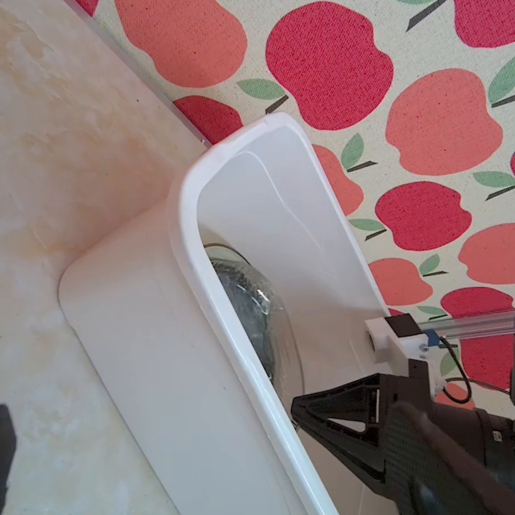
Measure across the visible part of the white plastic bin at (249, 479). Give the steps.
Physical size ≈ 27.8 cm
Edge pixels: (130, 429), (386, 309)
Apparent size = √((386 - 130)² + (429 - 309)²) = 283 px
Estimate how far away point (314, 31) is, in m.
0.470
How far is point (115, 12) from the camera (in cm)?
48.9
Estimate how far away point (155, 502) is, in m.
0.333
